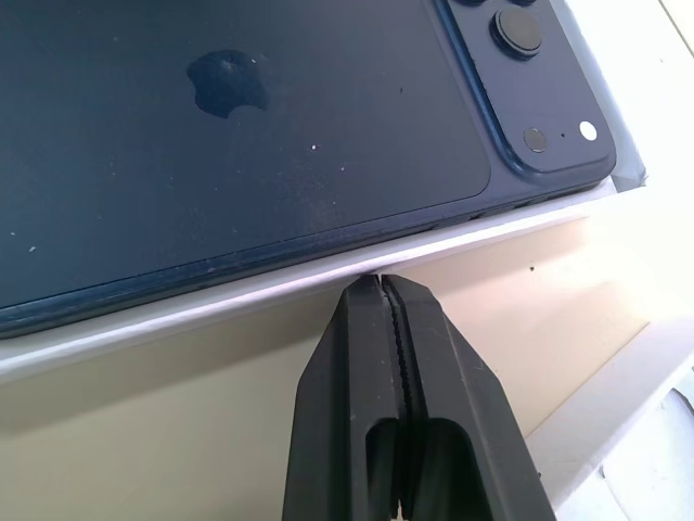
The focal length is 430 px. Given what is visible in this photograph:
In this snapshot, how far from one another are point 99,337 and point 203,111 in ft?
0.155

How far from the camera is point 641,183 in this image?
14.2 cm

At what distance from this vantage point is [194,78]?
8.8cm

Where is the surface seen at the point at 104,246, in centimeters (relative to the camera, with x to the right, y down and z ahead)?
(-4.1, -0.2, 7.4)

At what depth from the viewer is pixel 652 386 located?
0.443 ft

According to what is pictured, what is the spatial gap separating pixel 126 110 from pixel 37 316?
0.041 m

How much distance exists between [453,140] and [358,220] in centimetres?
3.4

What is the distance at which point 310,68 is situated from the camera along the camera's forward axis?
0.095 metres

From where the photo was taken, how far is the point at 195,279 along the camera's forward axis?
7.6 cm

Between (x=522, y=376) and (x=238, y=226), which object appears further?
(x=522, y=376)

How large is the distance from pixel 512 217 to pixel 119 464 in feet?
0.349

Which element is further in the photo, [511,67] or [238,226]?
[511,67]

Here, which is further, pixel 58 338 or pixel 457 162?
pixel 457 162

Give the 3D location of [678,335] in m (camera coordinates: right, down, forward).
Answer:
(0.117, 0.027, 0.149)

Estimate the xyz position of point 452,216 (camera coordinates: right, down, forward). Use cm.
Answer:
(2.5, -1.0, 9.8)

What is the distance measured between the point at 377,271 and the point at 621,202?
9.4cm

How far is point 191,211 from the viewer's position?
0.080 m

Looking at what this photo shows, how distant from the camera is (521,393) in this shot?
0.410 ft

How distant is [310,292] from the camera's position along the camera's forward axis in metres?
0.091

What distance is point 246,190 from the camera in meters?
0.085

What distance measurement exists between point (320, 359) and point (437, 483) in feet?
0.081
